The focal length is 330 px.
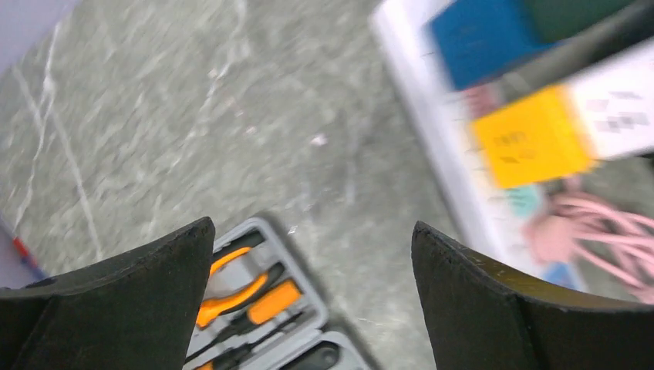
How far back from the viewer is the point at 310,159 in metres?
0.328

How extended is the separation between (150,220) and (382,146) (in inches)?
9.85

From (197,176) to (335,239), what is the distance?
154 millimetres

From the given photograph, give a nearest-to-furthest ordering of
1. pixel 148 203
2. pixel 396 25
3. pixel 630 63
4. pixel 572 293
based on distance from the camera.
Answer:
pixel 572 293, pixel 630 63, pixel 396 25, pixel 148 203

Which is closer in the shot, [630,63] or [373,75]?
[630,63]

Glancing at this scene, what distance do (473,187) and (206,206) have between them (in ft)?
0.821

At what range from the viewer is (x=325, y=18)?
321mm

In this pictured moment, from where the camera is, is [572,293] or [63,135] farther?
[63,135]

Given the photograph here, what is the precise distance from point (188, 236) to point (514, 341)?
10.4cm

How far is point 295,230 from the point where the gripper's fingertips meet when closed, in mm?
186

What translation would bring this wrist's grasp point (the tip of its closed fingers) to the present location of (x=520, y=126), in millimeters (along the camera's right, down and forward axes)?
(140, -59, 77)

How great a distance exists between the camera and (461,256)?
10.1 centimetres

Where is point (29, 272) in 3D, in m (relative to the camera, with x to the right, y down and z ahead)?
(-0.339, 0.098, 0.377)

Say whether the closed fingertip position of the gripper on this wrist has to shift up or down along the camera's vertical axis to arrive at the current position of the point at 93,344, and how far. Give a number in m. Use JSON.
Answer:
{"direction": "down", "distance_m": 0.017}

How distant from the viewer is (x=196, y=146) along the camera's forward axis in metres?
0.338

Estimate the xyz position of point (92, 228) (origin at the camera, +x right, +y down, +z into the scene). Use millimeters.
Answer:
(-249, 44, 351)

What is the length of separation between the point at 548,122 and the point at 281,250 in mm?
238

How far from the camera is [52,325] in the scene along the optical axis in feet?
0.200

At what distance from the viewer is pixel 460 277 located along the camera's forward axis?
9.5 cm

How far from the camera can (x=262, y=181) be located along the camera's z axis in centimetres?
33.3

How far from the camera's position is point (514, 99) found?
1.007ft

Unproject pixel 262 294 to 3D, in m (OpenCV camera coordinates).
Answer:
(-0.061, 0.104, 0.321)

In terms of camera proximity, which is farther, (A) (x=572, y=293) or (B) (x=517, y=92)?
(B) (x=517, y=92)

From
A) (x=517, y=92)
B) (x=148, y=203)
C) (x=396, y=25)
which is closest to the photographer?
(x=396, y=25)

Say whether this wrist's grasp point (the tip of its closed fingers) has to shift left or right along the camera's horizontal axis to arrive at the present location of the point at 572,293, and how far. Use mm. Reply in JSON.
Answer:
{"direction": "right", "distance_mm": 62}

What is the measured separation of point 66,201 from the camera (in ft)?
1.157

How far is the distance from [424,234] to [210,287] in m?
0.261
